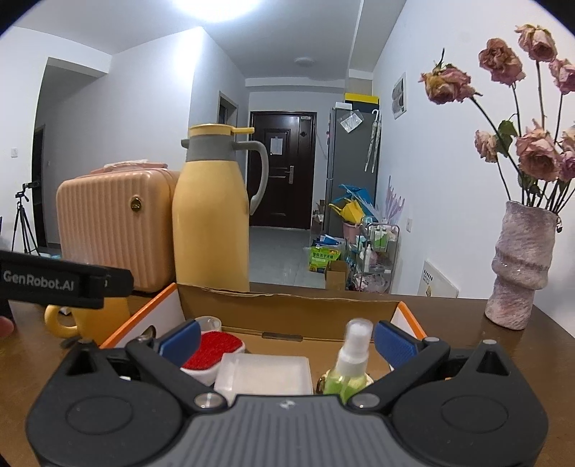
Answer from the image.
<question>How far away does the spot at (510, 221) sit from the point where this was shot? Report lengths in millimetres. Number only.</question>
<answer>365</answer>
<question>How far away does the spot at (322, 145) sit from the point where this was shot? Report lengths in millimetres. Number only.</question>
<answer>4234</answer>
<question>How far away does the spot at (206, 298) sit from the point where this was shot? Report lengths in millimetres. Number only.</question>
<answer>368</answer>
